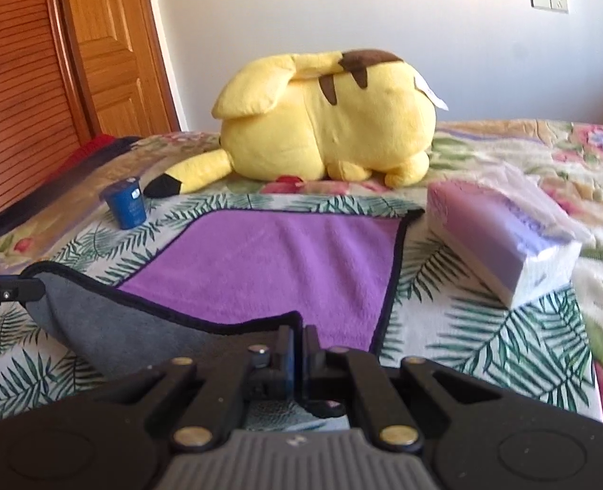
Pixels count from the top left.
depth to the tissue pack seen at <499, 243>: 25 centimeters
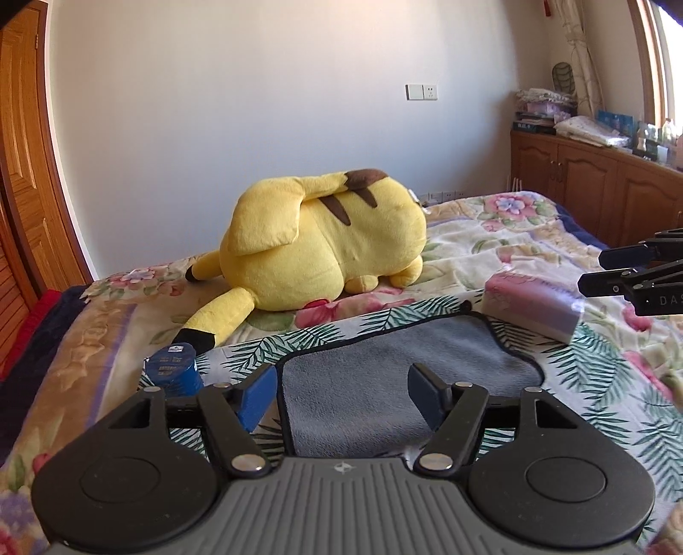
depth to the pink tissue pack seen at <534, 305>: 38 centimeters
